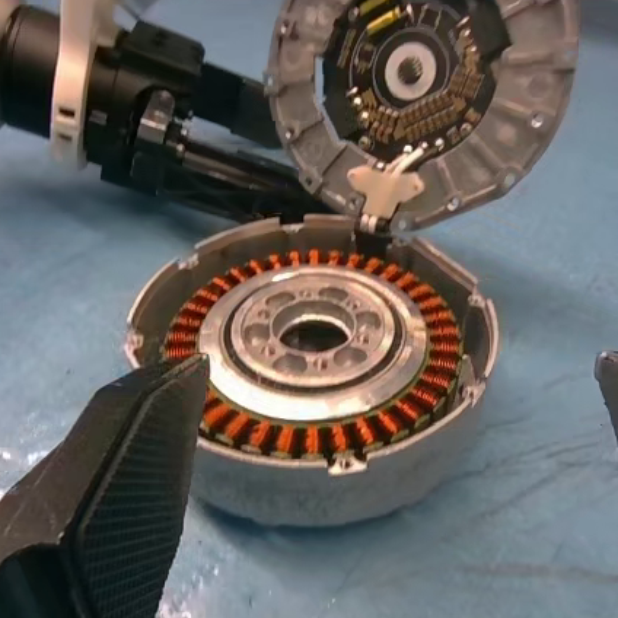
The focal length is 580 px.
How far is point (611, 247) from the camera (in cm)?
24.3
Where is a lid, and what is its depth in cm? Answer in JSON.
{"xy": [419, 77], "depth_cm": 17.6}
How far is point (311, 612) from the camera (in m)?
0.130
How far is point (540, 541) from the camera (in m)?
0.142
